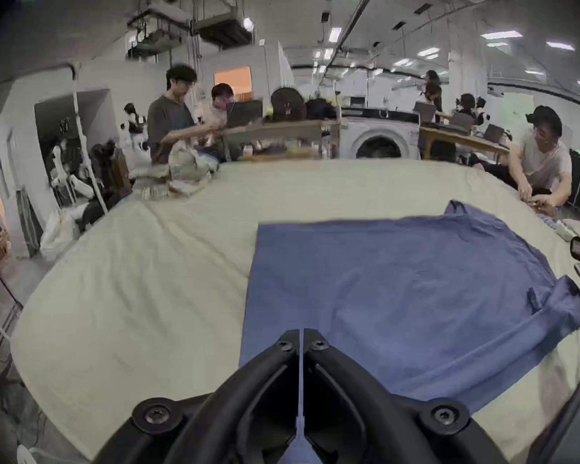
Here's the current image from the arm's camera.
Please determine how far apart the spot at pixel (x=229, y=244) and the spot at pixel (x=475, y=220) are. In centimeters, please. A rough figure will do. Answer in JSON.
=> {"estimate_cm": 55}
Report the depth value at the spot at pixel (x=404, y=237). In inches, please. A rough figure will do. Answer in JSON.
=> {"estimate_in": 14}
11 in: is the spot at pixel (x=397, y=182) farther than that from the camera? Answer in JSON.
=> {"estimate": true}
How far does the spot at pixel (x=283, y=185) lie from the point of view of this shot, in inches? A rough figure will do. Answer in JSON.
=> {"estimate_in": 25}
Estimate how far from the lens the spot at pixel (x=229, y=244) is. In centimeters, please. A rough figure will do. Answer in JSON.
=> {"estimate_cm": 38}
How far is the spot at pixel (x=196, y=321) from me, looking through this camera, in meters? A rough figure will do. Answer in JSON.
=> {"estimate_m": 0.24}
